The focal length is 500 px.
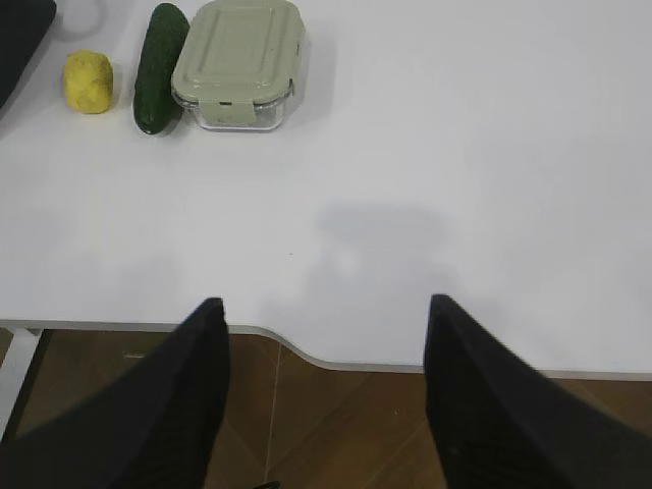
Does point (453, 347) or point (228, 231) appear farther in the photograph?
point (228, 231)

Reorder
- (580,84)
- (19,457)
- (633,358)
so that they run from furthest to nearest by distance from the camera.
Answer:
(580,84) > (633,358) > (19,457)

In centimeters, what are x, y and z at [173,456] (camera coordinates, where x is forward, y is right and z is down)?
(8.3, -2.6, 3.8)

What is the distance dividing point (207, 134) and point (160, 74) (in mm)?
70

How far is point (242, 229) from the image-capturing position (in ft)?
1.32

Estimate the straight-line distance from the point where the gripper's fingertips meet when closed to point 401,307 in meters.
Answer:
0.25

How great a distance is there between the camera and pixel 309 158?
440mm

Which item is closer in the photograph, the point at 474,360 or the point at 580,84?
the point at 474,360

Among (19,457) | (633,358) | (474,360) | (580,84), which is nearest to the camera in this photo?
(19,457)

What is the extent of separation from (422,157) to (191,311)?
23.1 centimetres

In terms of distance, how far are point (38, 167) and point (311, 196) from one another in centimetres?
24.4

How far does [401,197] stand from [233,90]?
0.547 ft

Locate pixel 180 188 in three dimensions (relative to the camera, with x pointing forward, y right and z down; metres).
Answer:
(0.426, -0.126, -0.032)

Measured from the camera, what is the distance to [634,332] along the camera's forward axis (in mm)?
347

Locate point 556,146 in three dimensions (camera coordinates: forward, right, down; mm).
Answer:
(441, 200, -70)

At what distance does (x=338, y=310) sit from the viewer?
1.184ft

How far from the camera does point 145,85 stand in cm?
45.4

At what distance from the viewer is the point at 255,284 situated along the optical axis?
0.37 metres

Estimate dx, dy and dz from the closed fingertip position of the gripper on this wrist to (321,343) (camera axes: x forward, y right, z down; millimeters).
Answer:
(226, -4, 56)

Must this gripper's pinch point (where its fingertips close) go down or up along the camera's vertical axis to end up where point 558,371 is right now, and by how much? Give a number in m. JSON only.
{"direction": "down", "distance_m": 0.071}

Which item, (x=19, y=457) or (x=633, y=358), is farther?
(x=633, y=358)

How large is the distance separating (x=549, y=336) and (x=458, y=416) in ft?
0.93

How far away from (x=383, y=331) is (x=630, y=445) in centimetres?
29.1

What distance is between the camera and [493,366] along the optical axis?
8.7 centimetres

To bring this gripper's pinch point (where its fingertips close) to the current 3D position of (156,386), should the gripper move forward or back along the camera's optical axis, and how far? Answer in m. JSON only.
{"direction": "back", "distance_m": 0.039}

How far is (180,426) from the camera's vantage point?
87mm

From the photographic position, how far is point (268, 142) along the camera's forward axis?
45.2 centimetres
